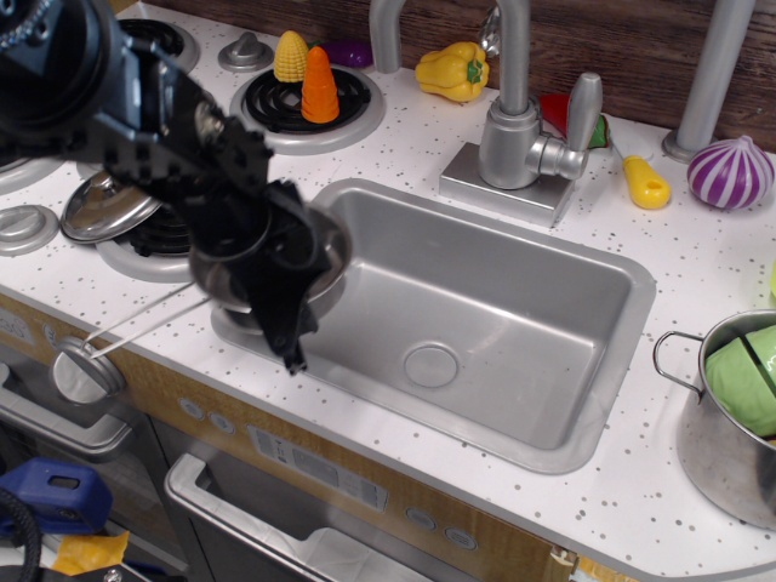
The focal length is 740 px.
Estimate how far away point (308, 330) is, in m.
0.431
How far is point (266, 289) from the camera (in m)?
0.377
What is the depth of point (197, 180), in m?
0.315
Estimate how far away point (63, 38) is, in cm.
20.0
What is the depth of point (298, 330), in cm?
42.7
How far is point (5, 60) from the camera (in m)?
0.181
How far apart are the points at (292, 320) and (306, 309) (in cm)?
2.9
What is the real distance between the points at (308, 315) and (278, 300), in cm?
3.1
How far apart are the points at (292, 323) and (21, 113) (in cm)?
18.4
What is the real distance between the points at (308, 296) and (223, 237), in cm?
10.9
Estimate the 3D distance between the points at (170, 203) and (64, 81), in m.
0.114
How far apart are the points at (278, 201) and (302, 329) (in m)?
0.103
